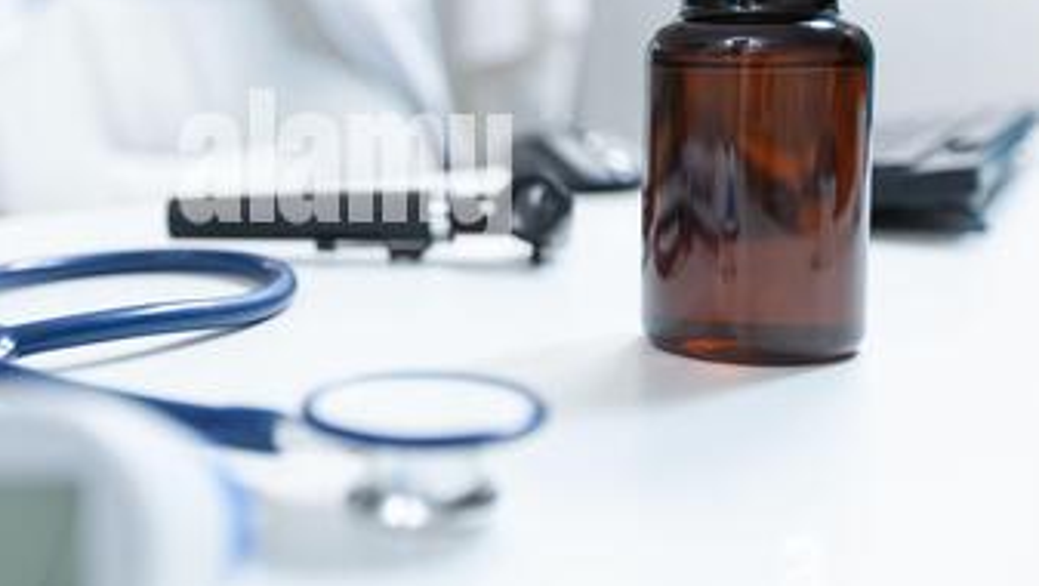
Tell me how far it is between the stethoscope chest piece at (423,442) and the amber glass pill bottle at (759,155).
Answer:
16.6cm
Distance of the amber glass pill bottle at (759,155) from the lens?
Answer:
52.5cm
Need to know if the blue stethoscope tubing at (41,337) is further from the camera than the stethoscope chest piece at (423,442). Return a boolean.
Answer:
true
